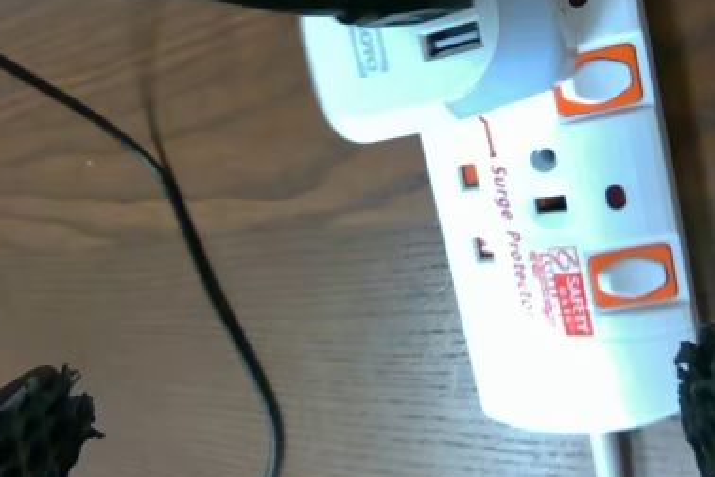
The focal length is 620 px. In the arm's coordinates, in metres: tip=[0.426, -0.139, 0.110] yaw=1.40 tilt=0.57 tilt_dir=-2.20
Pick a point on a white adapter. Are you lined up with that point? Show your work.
White adapter: pixel (411, 78)
Spot straight below the gripper: (522, 242)
Error right in the image ≈ -0.019 m
Error up in the image ≈ 0.046 m
Image right, in the arm's axes = (cos(yaw), sin(yaw)) = (cos(1.40), sin(1.40)) = (0.170, 0.985)
Image up, in the arm's axes = (-sin(yaw), cos(yaw)) = (-0.985, 0.170)
Move = error right · image right + error up · image up = -0.019 · (0.170, 0.985) + 0.046 · (-0.985, 0.170) = (-0.049, -0.011) m
New position = tip + move = (0.426, -0.139) + (-0.049, -0.011) = (0.377, -0.150) m
Length of the move = √((-0.049)² + (-0.011)²) = 0.050 m
Lined up (within 0.02 m)? 0.050 ≥ 0.02, so no
